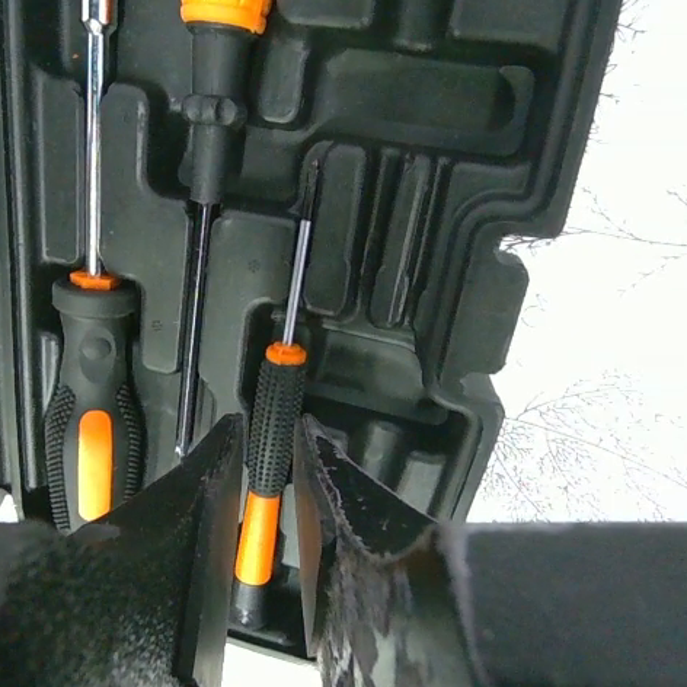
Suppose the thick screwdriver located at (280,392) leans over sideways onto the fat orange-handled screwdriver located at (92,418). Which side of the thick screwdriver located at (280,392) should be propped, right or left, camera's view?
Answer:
Left.
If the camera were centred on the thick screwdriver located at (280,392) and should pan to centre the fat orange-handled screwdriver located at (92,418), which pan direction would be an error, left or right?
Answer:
Right.
